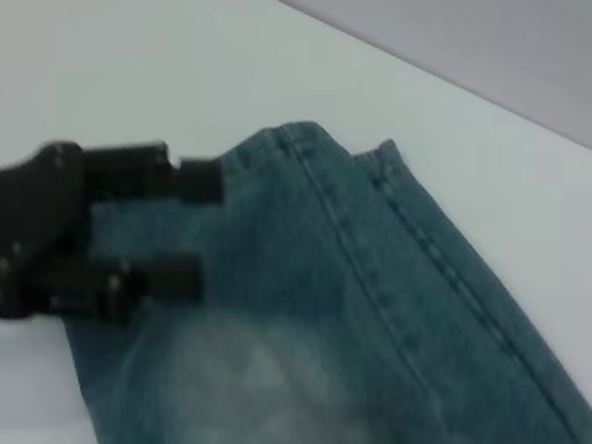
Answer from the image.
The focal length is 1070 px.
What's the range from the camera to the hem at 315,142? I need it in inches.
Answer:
Roughly 23.2 inches.
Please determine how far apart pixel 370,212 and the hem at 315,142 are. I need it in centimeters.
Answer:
Best guess: 6.0 centimeters.
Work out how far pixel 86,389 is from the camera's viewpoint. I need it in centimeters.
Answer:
50.6 centimeters from the camera.
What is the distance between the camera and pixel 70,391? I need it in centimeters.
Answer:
Maybe 51.9 centimeters.
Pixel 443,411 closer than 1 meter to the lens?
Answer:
Yep
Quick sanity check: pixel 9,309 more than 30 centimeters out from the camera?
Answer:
Yep
